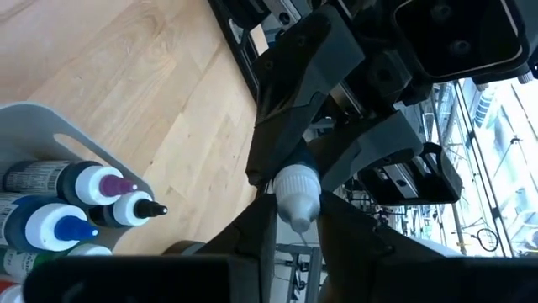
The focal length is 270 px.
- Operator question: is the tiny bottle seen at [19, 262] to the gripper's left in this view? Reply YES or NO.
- YES
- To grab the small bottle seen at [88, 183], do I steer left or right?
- left
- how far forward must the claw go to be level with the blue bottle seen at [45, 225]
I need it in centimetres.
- about 3.4 cm
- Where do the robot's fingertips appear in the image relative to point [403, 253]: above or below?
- above
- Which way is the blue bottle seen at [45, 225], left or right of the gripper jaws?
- left
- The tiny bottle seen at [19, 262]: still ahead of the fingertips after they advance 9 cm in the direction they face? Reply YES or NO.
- NO
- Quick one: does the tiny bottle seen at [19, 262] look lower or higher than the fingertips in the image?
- lower
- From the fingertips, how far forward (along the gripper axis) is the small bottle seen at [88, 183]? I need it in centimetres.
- about 6.3 cm
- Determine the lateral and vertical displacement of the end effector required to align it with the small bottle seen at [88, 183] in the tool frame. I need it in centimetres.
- 13.0 cm to the left, 2.5 cm down
